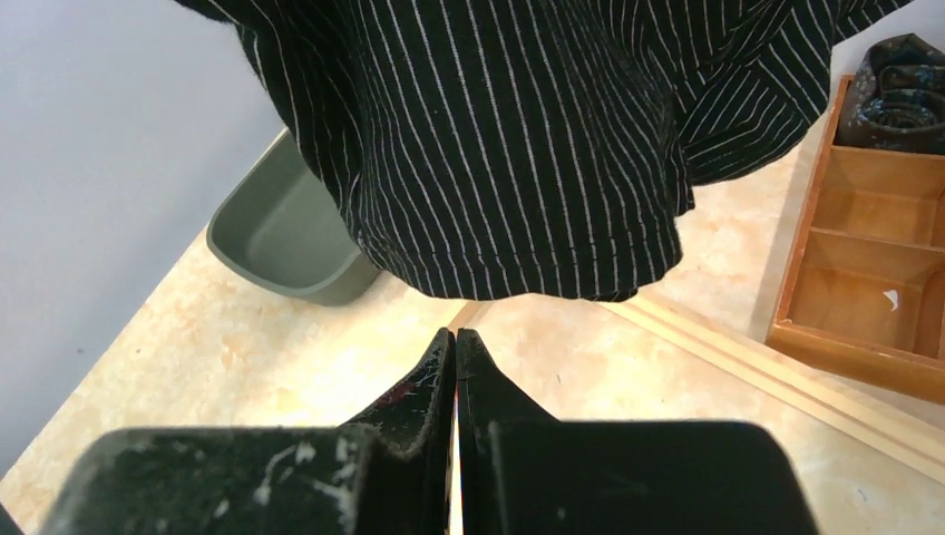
Relative to the gripper, is the wooden compartment tray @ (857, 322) on the left? No.
Approach-axis distance from fingertips to the wooden compartment tray, please. Answer in a sentence. The approach-axis offset between the TCP and the wooden compartment tray is 11.7 cm.
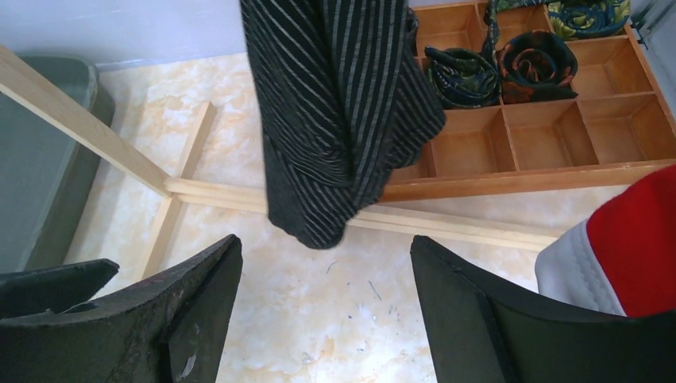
Relative to the gripper, is the wooden compartment tray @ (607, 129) on the left? No.
Approach-axis distance from fingertips to the wooden compartment tray, please. Answer in a sentence. The approach-axis offset between the TCP and the wooden compartment tray is 24.5 cm.
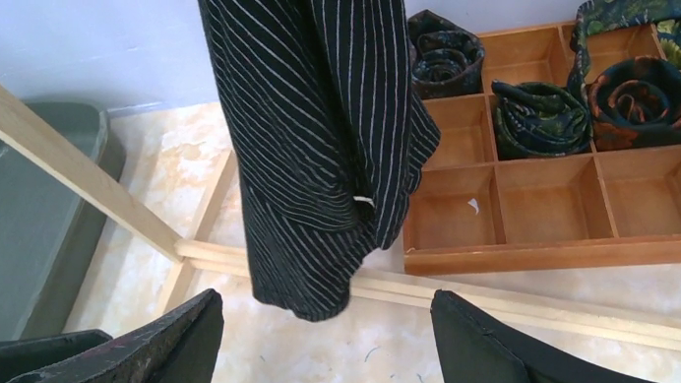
Relative to the gripper, is the cloth @ (284, 68) on the left? Yes.
Approach-axis distance from fingertips to the cloth @ (284, 68), please. Answer in a sentence. The approach-axis offset between the TCP and the cloth @ (284, 68) is 7.8 cm.
